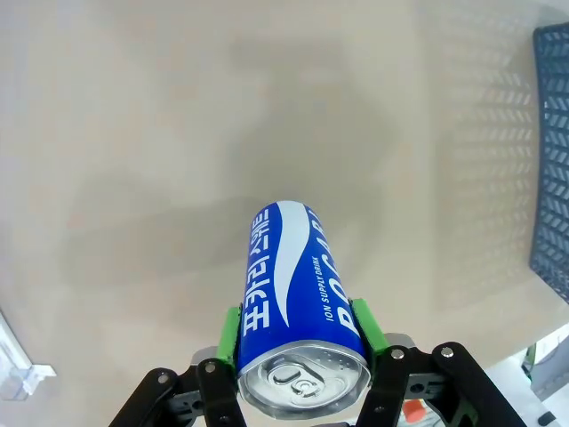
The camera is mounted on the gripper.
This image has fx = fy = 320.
What depth does the camera see the surface at <179, 292> at, in m?
Answer: 0.263 metres
Let me know the depth of the surface at <89, 25>. Give it in m.
Answer: 0.173 metres
Find the distance between the surface at <215, 65> and the surface at <179, 292>. Give it in m.
Answer: 0.185 metres
Please estimate how far the surface at <89, 25> lies from the surface at <68, 74>. Give it in m.
Answer: 0.041 metres
Does the camera see the surface at <308, 233> from a shorter distance than the surface at <215, 65>? Yes or no?
Answer: yes
Please tell me the depth of the surface at <90, 11> as seen from the camera. Give it in m.
Answer: 0.168 metres
camera to the surface at <68, 74> distance pls
Give it in m.
Answer: 0.184 metres
